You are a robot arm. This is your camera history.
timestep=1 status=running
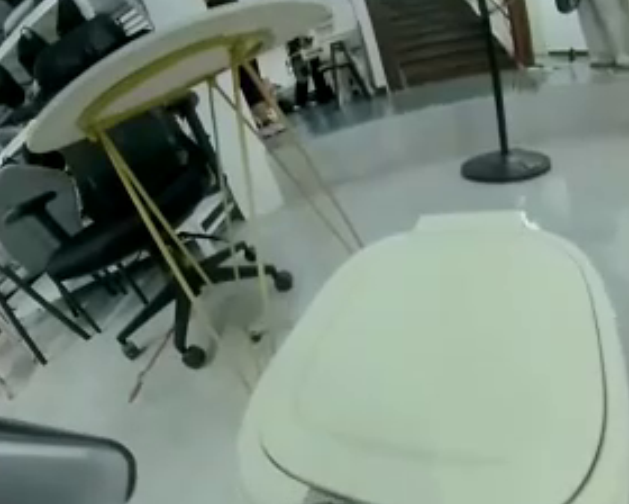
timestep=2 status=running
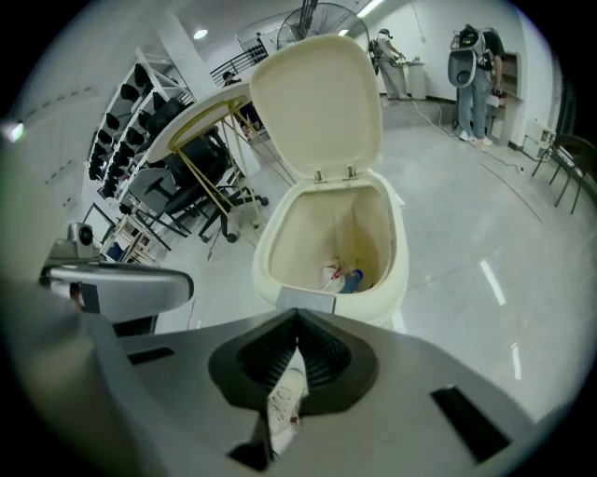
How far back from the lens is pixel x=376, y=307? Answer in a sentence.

The scene depth at pixel x=376, y=307 is 0.13 meters.

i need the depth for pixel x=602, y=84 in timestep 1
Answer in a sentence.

The z-distance from the camera to pixel x=602, y=84 in timestep 1 is 1.53 meters.

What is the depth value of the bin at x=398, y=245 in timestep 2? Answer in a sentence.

The camera sees the bin at x=398, y=245 in timestep 2 at a depth of 0.15 meters.

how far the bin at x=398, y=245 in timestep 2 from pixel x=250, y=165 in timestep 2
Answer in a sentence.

Measured point to point, the bin at x=398, y=245 in timestep 2 and pixel x=250, y=165 in timestep 2 are 2.00 meters apart.

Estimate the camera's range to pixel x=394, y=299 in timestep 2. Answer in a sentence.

Pixel x=394, y=299 in timestep 2 lies at roughly 0.13 meters from the camera.

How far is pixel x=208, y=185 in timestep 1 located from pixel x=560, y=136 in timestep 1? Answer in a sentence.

Pixel x=208, y=185 in timestep 1 and pixel x=560, y=136 in timestep 1 sit about 1.90 meters from each other.

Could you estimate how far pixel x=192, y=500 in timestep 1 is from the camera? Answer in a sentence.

Relative to the camera, pixel x=192, y=500 in timestep 1 sits at a depth of 0.56 meters.

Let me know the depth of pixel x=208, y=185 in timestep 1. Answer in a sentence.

The estimated depth of pixel x=208, y=185 in timestep 1 from the camera is 0.92 meters.

